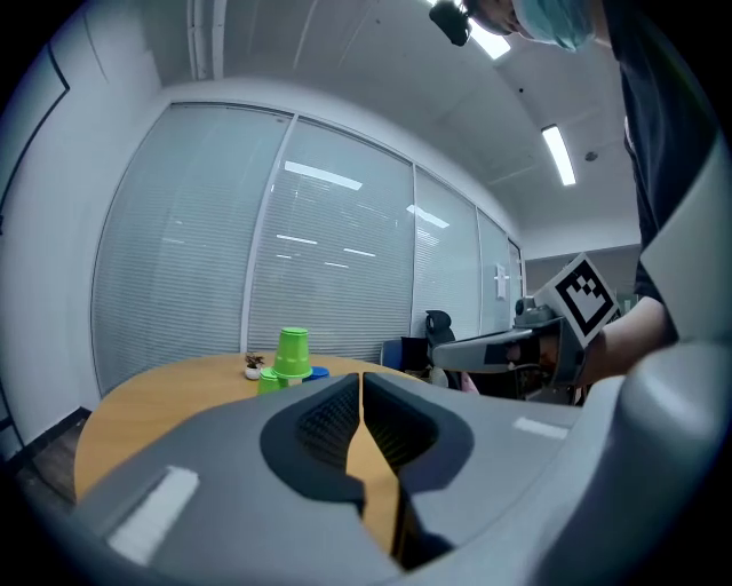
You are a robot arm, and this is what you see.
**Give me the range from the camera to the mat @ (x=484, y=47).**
I can't tell, because I don't see any mat.

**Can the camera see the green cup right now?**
Yes.

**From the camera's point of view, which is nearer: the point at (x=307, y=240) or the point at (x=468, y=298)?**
The point at (x=307, y=240).

